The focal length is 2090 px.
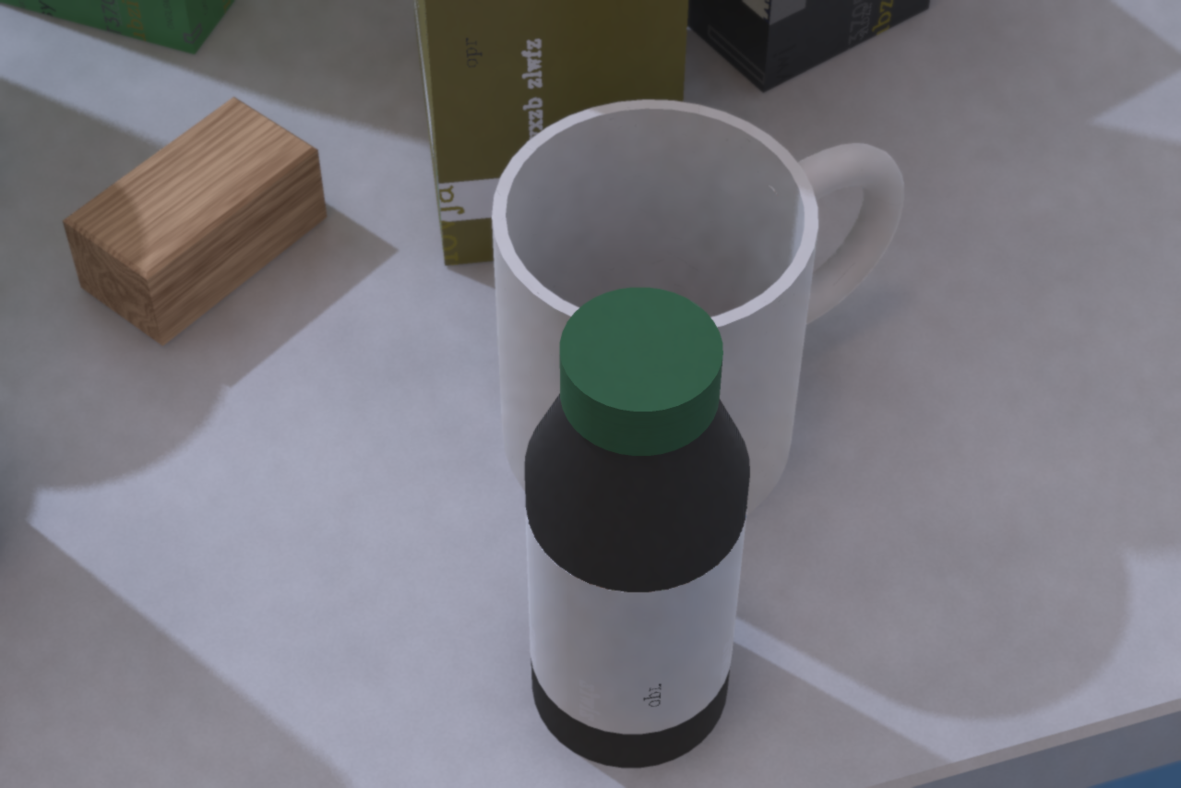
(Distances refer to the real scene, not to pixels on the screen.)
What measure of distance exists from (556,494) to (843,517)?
0.408 ft

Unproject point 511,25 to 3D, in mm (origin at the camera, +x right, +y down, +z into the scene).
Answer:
(-19, -87, 491)

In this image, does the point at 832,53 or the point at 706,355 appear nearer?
the point at 706,355

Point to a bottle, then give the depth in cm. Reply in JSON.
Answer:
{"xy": [635, 532], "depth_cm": 39.3}

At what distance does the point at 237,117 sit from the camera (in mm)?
549

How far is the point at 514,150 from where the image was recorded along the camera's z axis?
1.715 ft

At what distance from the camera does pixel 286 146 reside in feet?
1.779

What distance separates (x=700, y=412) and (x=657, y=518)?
24mm

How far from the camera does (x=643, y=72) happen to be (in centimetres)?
50.8

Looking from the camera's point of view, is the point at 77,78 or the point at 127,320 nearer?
the point at 127,320

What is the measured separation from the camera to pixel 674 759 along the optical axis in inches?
18.11

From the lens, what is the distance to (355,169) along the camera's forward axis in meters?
0.576

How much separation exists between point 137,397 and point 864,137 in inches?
8.35

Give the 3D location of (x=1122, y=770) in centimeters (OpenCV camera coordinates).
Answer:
(12.4, 8.7, 48.6)

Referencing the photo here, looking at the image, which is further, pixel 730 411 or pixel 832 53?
pixel 832 53

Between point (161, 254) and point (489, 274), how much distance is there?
8.6 cm

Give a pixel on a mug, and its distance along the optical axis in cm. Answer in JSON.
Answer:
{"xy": [685, 237], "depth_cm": 51.2}

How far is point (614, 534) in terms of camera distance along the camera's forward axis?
1.293 ft

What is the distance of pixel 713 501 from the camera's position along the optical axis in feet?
1.301
